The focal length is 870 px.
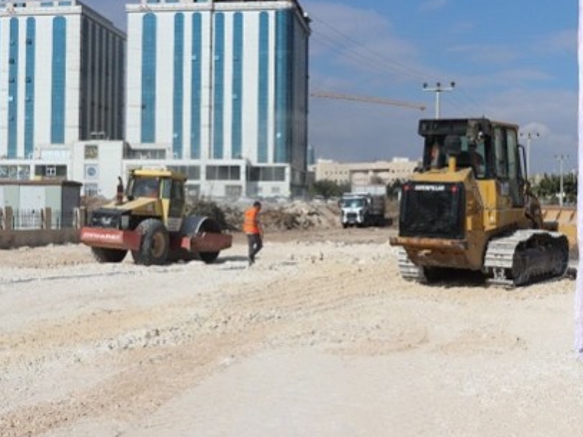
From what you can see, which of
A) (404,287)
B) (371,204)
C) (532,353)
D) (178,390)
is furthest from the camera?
(371,204)

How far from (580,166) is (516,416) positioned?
2123 mm

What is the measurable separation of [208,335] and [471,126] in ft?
23.0

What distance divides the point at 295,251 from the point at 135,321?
59.3ft

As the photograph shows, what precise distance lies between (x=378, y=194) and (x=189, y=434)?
56515 millimetres

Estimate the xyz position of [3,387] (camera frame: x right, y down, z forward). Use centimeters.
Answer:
(-270, 158, 815)

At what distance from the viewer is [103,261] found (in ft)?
75.8

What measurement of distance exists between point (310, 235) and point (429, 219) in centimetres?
3084

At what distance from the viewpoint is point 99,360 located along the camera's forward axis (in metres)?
9.41

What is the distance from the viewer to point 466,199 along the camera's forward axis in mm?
14992

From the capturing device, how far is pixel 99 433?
21.7 ft

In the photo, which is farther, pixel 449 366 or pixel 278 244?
pixel 278 244

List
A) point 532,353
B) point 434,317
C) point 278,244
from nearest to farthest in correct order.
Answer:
point 532,353 → point 434,317 → point 278,244

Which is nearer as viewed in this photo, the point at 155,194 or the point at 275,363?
the point at 275,363

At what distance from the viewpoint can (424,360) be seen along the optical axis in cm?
952

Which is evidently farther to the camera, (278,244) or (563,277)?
(278,244)

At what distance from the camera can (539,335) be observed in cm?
1099

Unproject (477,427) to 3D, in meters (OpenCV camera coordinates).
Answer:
(1.45, 1.63, 6.80)

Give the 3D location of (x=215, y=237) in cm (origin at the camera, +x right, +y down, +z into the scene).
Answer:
(-203, 50, 2322)

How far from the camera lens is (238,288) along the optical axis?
16606mm

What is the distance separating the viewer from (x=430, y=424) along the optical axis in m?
6.90

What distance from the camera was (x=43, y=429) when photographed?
22.0ft

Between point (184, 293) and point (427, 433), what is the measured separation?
9733 millimetres
